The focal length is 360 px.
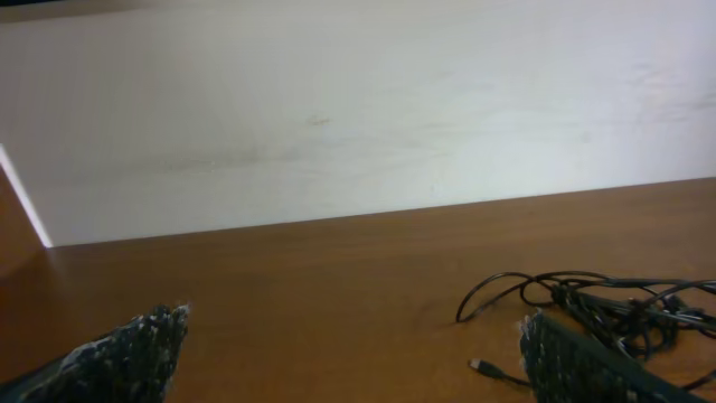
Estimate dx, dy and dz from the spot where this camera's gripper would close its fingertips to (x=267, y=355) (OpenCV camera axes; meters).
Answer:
(-0.090, 0.119, 0.264)

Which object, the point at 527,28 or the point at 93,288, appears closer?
the point at 93,288

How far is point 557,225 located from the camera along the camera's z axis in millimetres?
541

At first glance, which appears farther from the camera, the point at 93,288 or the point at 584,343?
the point at 93,288

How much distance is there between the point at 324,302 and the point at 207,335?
13.2 cm

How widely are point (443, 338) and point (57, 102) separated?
65.6cm

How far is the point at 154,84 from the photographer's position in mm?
556

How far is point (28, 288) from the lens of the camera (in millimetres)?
521

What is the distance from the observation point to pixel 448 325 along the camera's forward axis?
373 millimetres

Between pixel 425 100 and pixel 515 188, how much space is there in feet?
0.754

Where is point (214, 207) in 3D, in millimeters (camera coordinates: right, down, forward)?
(-254, 10, 637)

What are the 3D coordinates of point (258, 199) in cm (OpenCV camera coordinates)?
(-17.5, -0.4, 63.5)

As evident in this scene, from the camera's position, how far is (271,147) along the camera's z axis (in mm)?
600

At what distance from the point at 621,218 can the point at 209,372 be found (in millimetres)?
588

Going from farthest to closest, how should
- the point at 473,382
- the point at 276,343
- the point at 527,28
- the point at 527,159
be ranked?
the point at 527,159
the point at 527,28
the point at 276,343
the point at 473,382

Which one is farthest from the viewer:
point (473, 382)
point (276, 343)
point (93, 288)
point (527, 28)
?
point (527, 28)

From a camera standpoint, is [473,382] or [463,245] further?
[463,245]

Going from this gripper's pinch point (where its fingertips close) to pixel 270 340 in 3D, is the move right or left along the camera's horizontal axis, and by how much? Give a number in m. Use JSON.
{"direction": "left", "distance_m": 0.092}

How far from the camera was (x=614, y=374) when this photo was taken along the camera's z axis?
0.066 meters

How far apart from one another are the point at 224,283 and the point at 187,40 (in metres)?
0.360

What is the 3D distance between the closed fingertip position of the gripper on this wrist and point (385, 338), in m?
0.291

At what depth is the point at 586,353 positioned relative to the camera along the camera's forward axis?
7.3 centimetres

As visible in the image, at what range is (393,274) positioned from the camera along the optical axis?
0.468 m

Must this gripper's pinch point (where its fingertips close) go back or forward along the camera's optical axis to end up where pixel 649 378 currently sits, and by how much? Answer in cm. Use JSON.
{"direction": "back", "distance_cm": 3.2}

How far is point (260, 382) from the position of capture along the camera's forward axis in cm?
33.0

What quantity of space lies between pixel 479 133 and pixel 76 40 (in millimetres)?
633

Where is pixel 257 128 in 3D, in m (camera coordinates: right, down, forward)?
(-0.164, -0.120, 0.588)
